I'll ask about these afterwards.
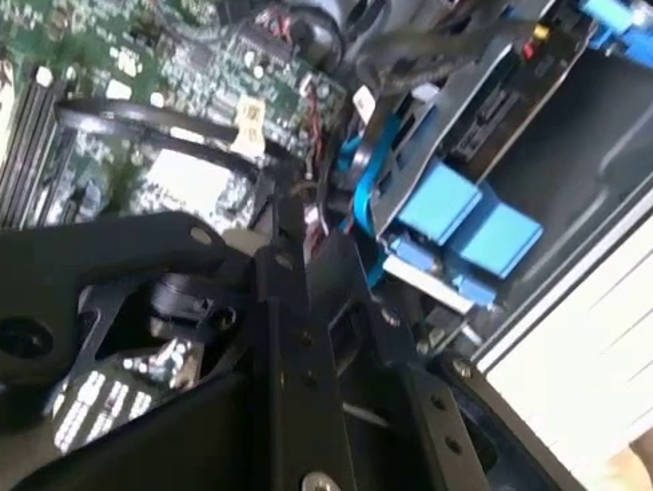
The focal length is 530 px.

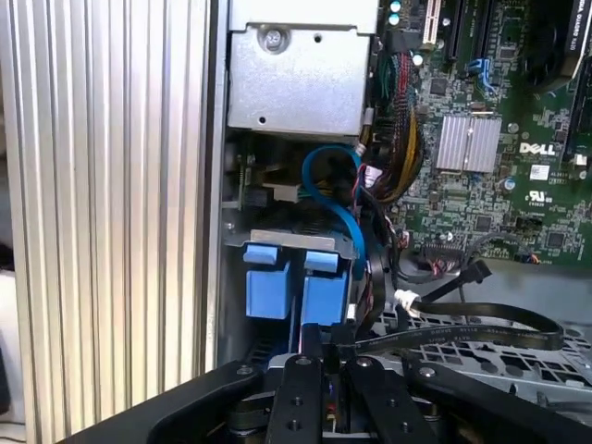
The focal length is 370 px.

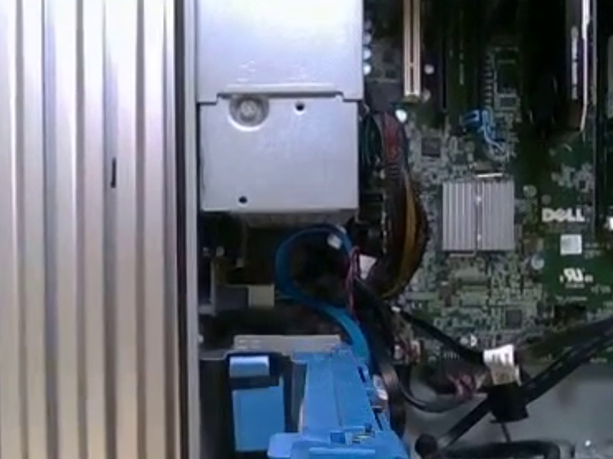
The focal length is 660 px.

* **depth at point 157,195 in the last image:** 42.4 centimetres
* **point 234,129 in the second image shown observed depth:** 18.0 centimetres
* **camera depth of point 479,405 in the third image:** 38.5 centimetres
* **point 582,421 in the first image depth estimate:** 47.1 centimetres
